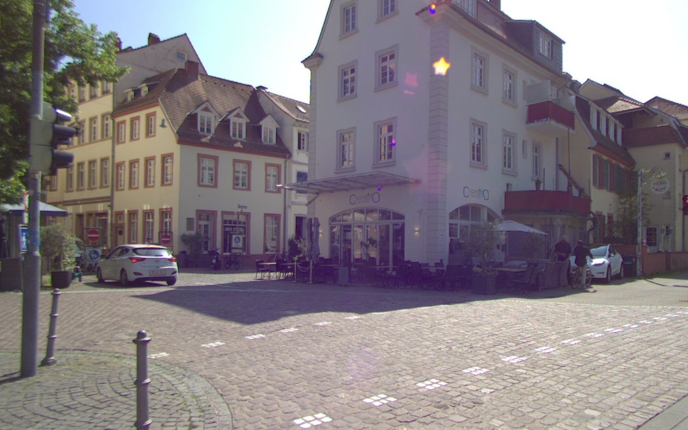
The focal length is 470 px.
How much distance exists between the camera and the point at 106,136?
35.1 metres

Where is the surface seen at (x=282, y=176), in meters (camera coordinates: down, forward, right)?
(-2.64, 33.93, -4.36)

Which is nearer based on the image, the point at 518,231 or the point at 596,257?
the point at 596,257

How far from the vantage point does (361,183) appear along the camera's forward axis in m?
21.5

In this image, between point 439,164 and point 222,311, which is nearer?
point 222,311

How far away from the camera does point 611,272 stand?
19086 mm

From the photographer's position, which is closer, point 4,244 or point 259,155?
point 4,244

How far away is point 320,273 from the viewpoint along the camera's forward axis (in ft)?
63.4

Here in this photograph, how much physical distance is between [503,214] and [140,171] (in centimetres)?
2366

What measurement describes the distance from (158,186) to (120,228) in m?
6.07

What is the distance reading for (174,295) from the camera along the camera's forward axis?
40.0ft

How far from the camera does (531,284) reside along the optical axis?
578 inches

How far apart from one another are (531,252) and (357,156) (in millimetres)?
9318

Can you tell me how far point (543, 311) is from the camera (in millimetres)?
9901

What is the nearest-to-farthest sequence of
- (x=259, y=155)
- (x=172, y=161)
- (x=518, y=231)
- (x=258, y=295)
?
(x=258, y=295) → (x=518, y=231) → (x=172, y=161) → (x=259, y=155)

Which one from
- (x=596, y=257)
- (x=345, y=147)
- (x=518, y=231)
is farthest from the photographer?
(x=345, y=147)

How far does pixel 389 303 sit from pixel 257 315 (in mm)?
3171

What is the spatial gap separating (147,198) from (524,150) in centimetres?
2354

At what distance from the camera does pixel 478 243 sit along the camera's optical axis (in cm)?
1446

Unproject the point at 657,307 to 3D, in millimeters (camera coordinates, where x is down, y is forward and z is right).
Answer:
(2055, 10505, 7255)

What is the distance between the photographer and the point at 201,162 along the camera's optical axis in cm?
3070

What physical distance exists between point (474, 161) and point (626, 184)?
16.0m

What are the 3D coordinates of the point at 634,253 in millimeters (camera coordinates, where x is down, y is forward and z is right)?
(1863, 23266, 14767)
